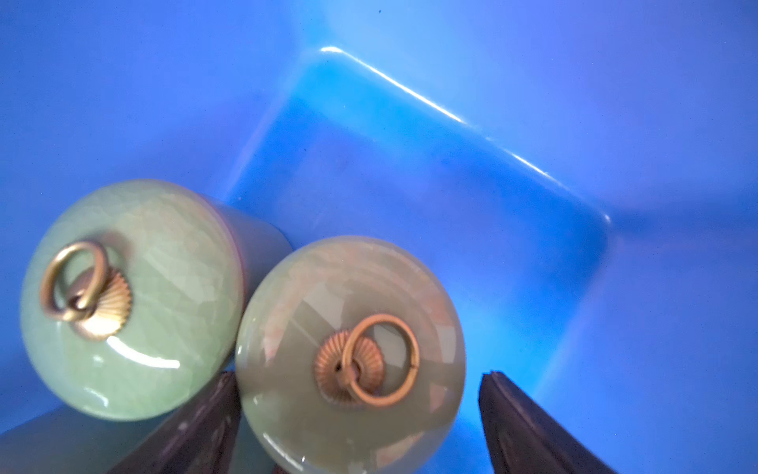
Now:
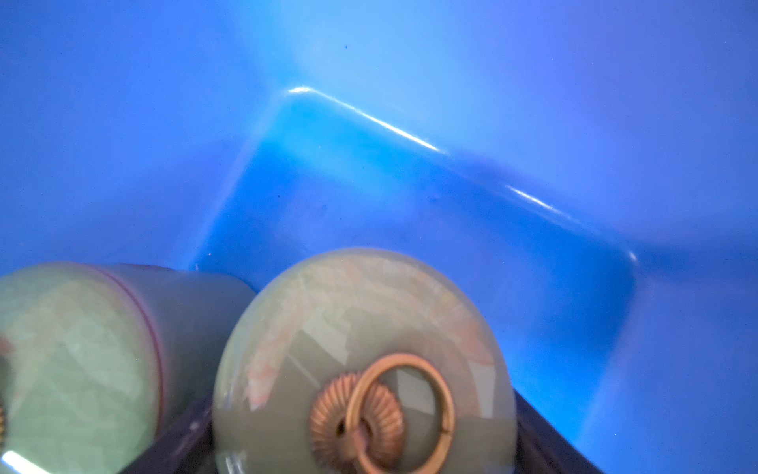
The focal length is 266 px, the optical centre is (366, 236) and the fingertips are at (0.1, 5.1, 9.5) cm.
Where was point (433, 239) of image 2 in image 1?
[443, 199]
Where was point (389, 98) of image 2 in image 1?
[414, 65]
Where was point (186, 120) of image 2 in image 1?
[227, 68]
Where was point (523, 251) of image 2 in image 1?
[520, 212]
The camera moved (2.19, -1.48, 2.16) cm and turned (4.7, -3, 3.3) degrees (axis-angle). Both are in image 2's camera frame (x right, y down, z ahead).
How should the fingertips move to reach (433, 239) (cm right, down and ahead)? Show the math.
Match in image 1: (443, 199)
Lens distortion: small, but non-square pixels can throw off triangulation
Depth ~ 16.0 cm
Right of the camera = (x - centre x) * depth / focal length = (433 - 366) * 16.0 / 266 = 4.0 cm
Down from the camera = (y - centre y) * depth / focal length = (239 - 236) * 16.0 / 266 = 0.2 cm
Offset = (right, down, depth) - fingertips = (4.0, 0.2, 16.0) - (0.1, 5.1, 9.5) = (3.9, -4.9, 6.5) cm
Between the fingers? no
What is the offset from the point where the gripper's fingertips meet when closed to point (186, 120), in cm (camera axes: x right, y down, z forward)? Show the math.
Match in image 1: (227, 68)
Lens distortion: small
Corrected for the turn = (227, 68) rotated by (-4.7, 3, -3.3) degrees = (242, 108)
Shift in x = 242 - 186 = 56 px
Pixels from centre = 242 - 366 = -124 px
Depth = (focal length * move right - pixels from centre * move ahead) / shift = (266 * 2.19 - (-124) * 2.16) / 56 = (582.54 - (-267.84)) / 56 = 850.38 / 56 = 15.2 cm
Right of the camera ~ -10.3 cm
Down from the camera ~ -6.2 cm
Offset = (right, down, depth) - fingertips = (-10.3, -6.2, 15.2) - (0.1, 5.1, 9.5) = (-10.4, -11.3, 5.7) cm
Between the fingers? no
